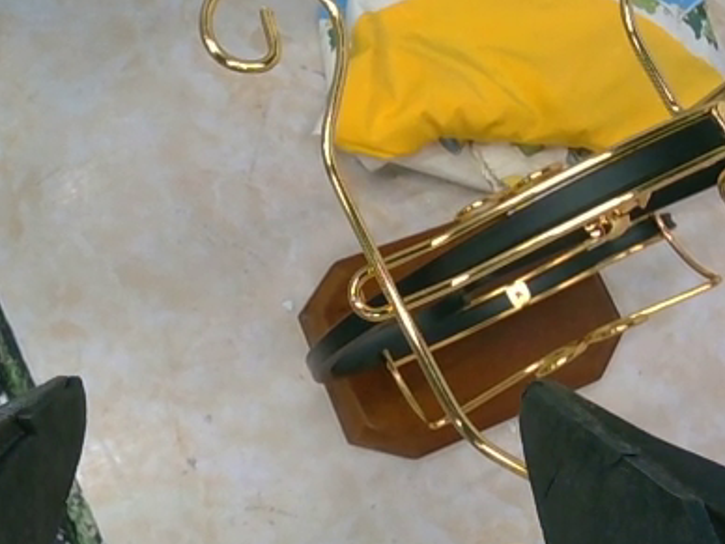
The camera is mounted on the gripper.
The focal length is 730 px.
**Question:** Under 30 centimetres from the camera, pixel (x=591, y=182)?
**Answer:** Yes

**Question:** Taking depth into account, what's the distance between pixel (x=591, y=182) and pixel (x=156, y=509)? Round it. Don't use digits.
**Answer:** Thirty-two centimetres

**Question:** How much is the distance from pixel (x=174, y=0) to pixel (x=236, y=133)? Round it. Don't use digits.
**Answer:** Eleven centimetres

